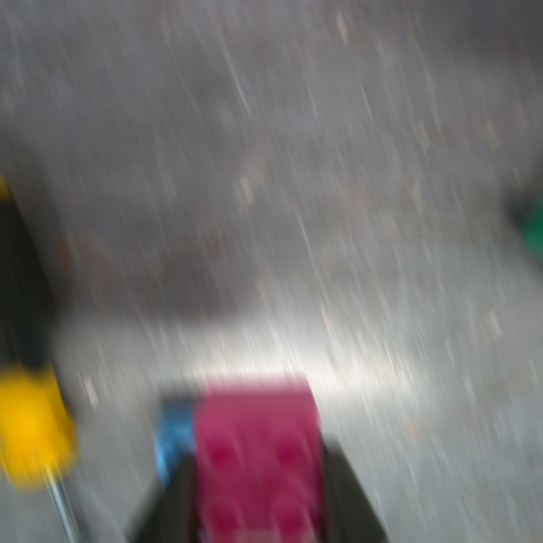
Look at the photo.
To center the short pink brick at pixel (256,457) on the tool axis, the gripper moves 0 mm right and 15 mm up.
